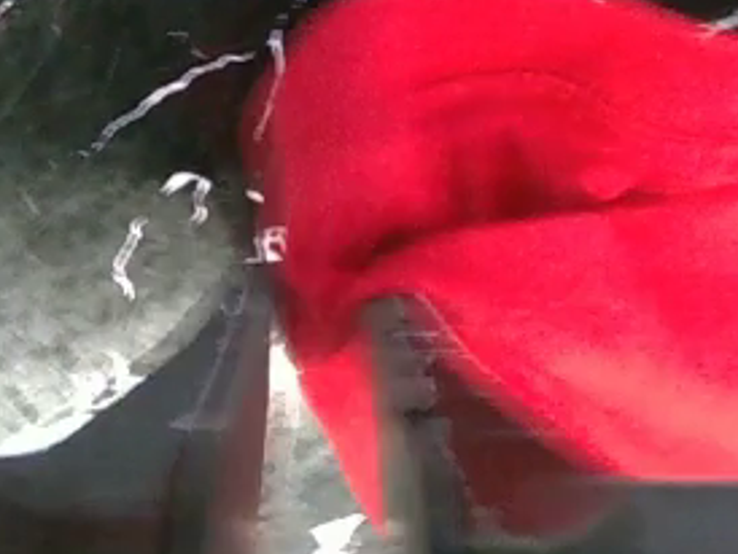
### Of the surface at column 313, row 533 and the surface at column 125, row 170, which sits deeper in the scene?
The surface at column 313, row 533

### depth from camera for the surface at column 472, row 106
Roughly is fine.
~16 centimeters

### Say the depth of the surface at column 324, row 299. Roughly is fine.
~15 centimeters

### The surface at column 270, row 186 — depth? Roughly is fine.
~16 centimeters

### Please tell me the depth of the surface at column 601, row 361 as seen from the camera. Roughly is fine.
~18 centimeters

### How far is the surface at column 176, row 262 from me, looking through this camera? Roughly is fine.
~17 centimeters

